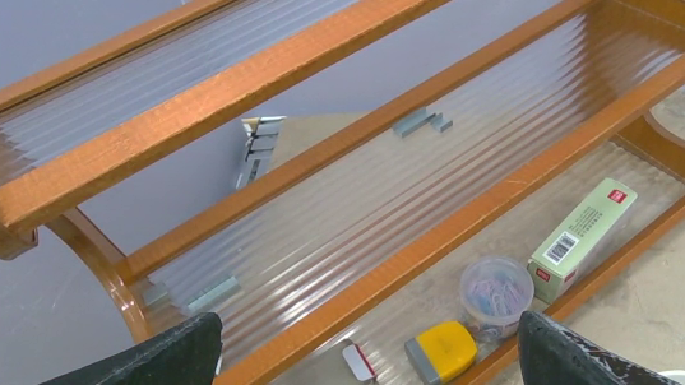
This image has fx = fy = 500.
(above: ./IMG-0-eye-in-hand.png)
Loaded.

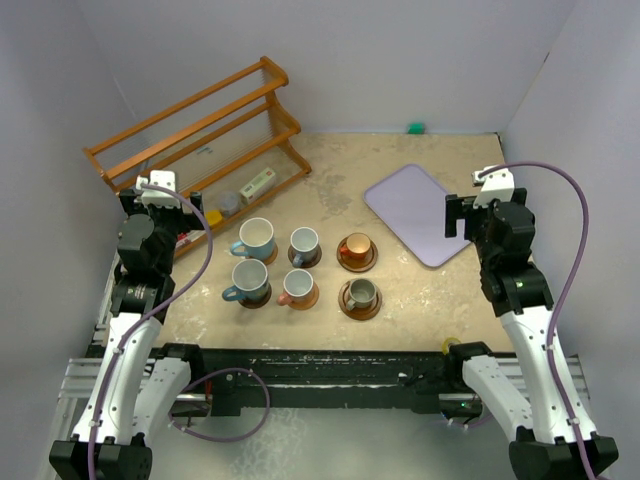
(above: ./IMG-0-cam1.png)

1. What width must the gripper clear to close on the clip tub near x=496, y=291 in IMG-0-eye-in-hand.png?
5.7 centimeters.
